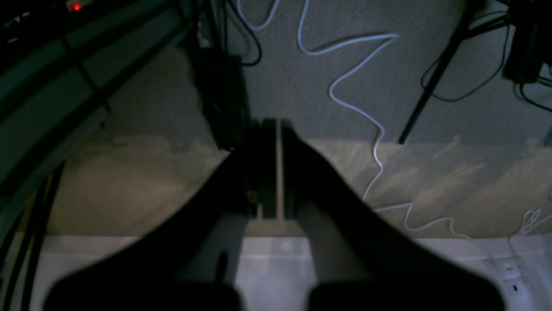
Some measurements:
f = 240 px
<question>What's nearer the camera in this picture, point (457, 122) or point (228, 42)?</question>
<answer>Point (228, 42)</answer>
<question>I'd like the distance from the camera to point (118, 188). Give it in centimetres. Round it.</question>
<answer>86 centimetres</answer>
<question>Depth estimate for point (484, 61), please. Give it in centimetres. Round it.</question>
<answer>59 centimetres</answer>
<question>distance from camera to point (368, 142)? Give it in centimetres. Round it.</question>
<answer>75 centimetres</answer>
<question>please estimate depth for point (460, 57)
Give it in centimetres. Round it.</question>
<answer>58 centimetres</answer>
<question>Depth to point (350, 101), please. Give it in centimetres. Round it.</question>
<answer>65 centimetres</answer>
